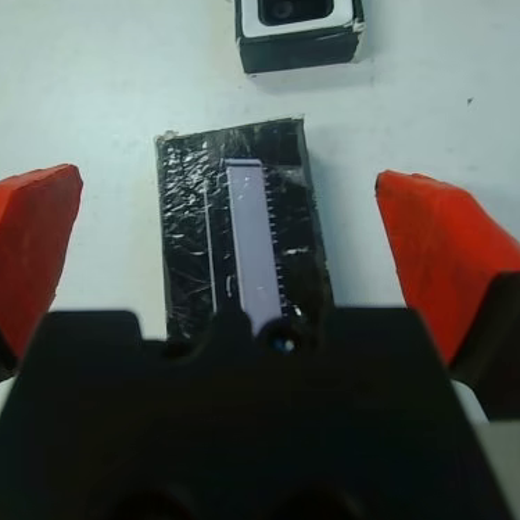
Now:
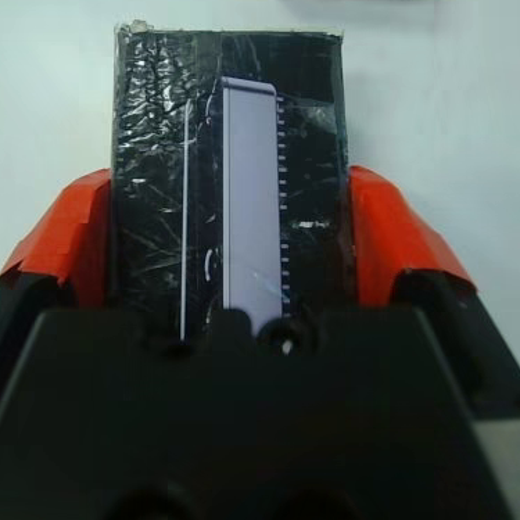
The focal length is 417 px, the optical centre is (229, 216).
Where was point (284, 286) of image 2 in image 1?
[281, 295]
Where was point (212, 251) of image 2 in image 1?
[231, 277]
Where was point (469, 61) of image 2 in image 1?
[402, 101]
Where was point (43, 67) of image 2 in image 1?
[95, 162]
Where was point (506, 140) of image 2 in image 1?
[440, 157]
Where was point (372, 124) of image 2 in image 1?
[334, 162]
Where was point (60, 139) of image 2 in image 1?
[114, 212]
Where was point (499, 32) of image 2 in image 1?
[424, 74]
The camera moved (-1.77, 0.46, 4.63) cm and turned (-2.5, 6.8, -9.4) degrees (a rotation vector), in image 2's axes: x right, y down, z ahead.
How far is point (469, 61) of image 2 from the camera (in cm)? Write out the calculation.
In image 1: (402, 101)
Lens distortion: small
Without the rotation = (402, 101) rotated by (2.5, -6.8, 9.4) degrees = (365, 112)
Shift in x = 365 - 469 = -104 px
Pixels from centre = 365 - 229 = 136 px
Depth = (focal length * move right - pixels from centre * move ahead) / shift = (417 * (-1.77) - 136 * 4.63) / (-104) = (-738.09 - 629.68) / (-104) = -1367.77 / (-104) = 13.2 cm
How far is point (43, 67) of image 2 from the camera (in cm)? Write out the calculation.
In image 1: (95, 162)
Lens distortion: small
Without the rotation = (95, 162) rotated by (2.5, -6.8, 9.4) degrees = (50, 114)
Shift in y = 114 - 67 = 47 px
Pixels from centre = 114 - 216 = -102 px
Depth = (focal length * move down - pixels from centre * move ahead) / shift = (417 * 0.46 - (-102) * 4.63) / 47 = (191.82 - (-472.26)) / 47 = 664.08 / 47 = 14.1 cm
